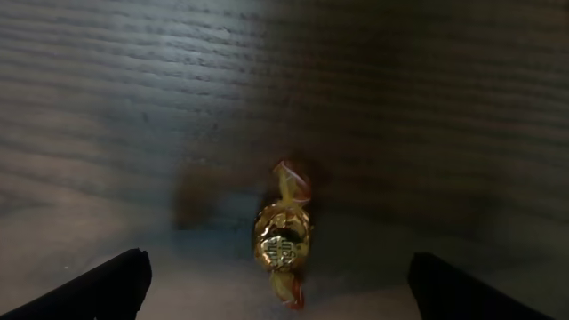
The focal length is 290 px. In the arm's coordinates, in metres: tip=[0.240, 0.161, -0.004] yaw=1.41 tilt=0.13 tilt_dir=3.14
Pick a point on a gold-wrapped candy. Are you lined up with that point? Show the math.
Gold-wrapped candy: pixel (283, 235)
Spot straight below the gripper: (283, 252)
Gap right in the picture ≈ 0.000 m
Gap up in the picture ≈ 0.008 m
Picture right, in the arm's axes = (cos(yaw), sin(yaw)) = (cos(1.41), sin(1.41)) = (0.160, 0.987)
Picture up, in the arm's axes = (-sin(yaw), cos(yaw)) = (-0.987, 0.160)
Move = gap right · picture right + gap up · picture up = 0.000 · (0.160, 0.987) + 0.008 · (-0.987, 0.160) = (-0.008, 0.001) m
New position = tip + move = (0.240, 0.161) + (-0.008, 0.001) = (0.232, 0.162) m
Distance to move = √((-0.008)² + 0.001²) = 0.008 m
Lined up (within 0.02 m)? 0.008 < 0.02, so yes
